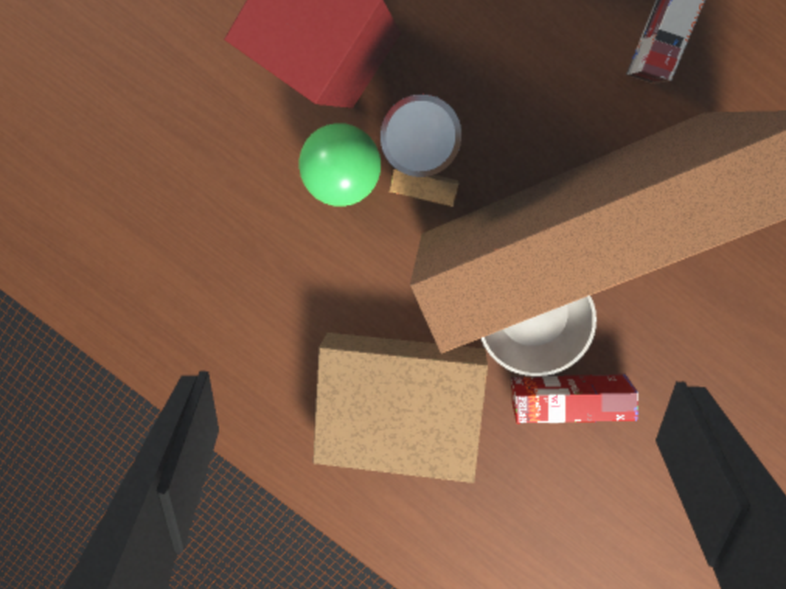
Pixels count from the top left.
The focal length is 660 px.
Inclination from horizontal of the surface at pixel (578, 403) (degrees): 1
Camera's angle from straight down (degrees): 16
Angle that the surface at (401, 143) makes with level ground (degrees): 0
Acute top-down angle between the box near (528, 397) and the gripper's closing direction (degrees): 5
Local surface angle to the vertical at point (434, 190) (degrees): 90
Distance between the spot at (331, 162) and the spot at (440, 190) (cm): 9.1
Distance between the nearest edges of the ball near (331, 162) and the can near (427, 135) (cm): 1.4
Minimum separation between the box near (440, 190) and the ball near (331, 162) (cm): 1.1
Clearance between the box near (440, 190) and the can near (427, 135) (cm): 0.6
